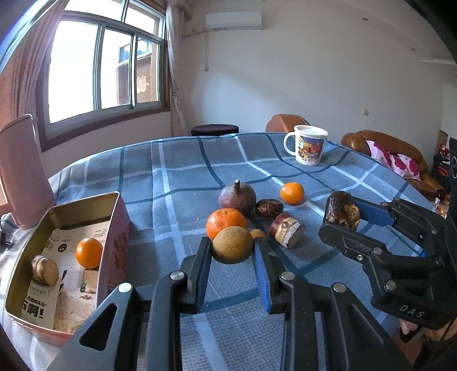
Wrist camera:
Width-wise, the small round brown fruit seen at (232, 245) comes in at 2.6 cm.
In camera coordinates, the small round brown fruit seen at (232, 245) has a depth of 10.7 cm.
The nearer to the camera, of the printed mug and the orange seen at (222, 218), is the orange.
